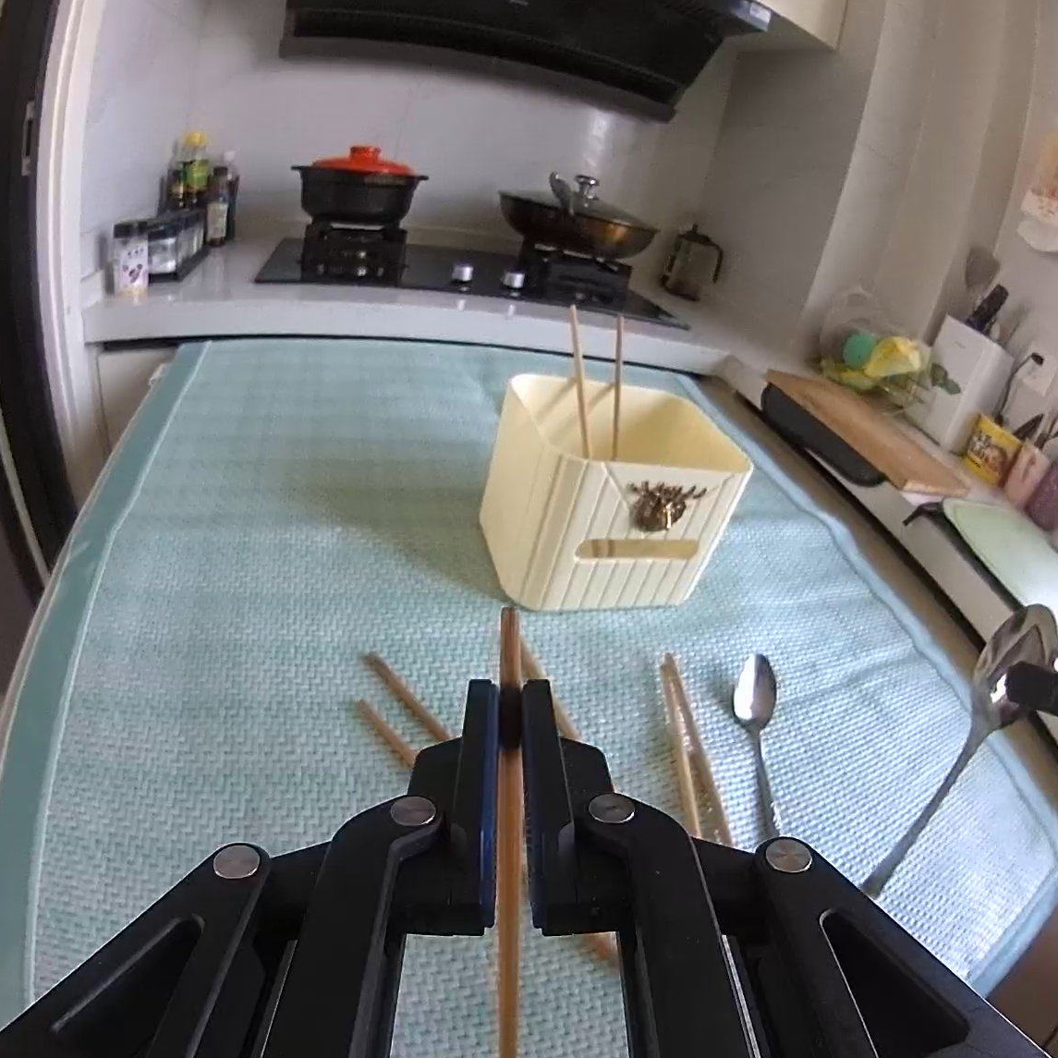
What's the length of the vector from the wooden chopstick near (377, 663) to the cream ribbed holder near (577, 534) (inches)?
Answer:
Roughly 5.9in in a straight line.
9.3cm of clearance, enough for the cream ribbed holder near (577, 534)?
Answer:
No
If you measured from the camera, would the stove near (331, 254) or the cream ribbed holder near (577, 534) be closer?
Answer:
Looks like the cream ribbed holder.
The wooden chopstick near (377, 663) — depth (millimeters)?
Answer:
The wooden chopstick near (377, 663) sits about 338mm away.
